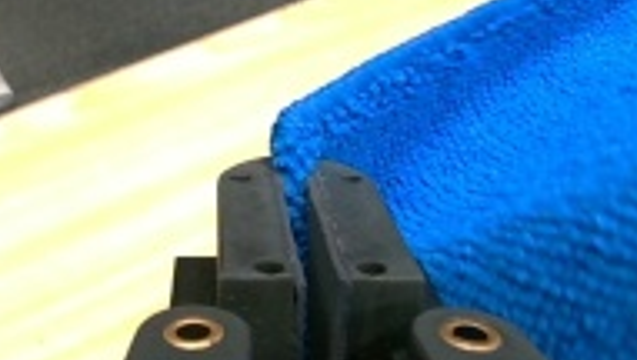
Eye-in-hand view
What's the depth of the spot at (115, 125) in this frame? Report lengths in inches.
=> Approximately 12.2 inches
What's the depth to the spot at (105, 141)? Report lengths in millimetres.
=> Approximately 301 millimetres
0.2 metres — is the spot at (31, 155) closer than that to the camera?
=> No
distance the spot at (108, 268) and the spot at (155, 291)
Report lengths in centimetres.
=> Approximately 2.1 centimetres
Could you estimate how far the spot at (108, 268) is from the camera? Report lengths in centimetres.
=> Approximately 25.6 centimetres
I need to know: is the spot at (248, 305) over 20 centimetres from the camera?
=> No
